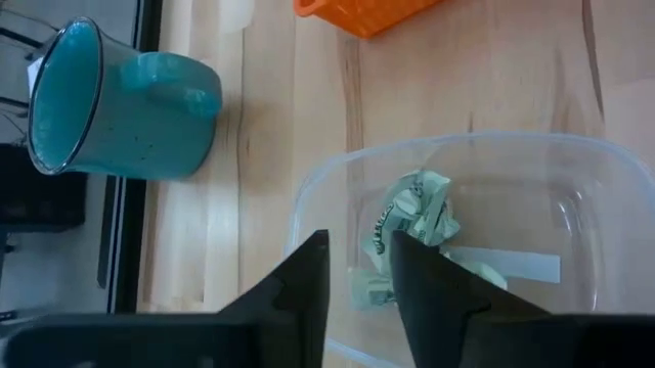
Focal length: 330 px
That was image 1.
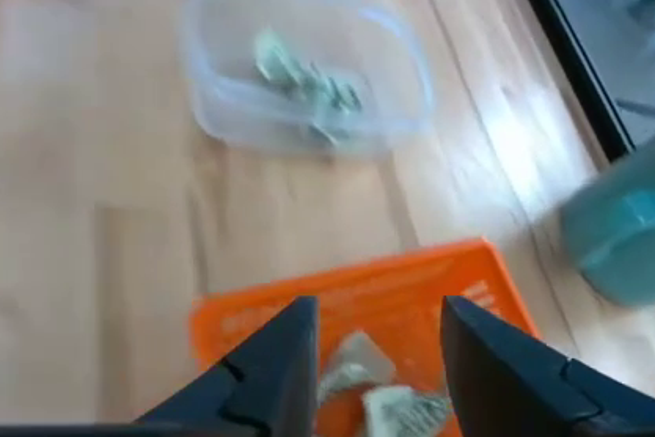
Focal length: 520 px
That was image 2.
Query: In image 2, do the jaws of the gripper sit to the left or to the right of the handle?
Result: left
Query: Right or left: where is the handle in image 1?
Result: left
